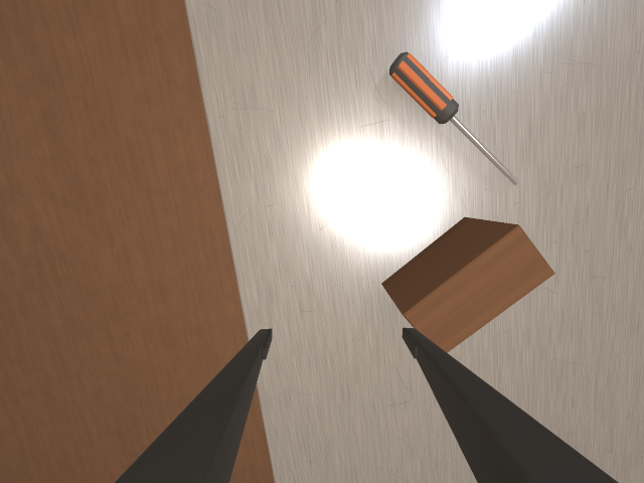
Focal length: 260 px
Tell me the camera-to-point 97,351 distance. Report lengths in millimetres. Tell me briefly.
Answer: From where the picture was taken, point 97,351 is about 1105 millimetres away.
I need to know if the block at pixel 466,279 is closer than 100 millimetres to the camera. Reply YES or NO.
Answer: NO
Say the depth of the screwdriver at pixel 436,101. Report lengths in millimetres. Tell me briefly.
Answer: Along the camera's viewing axis, the screwdriver at pixel 436,101 is 194 millimetres out.
